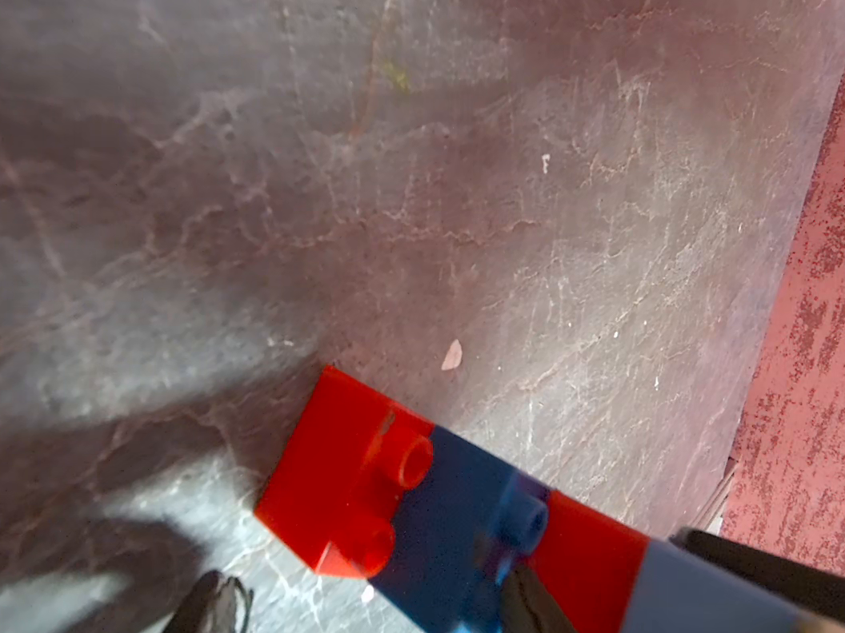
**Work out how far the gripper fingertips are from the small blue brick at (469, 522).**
2.2 centimetres

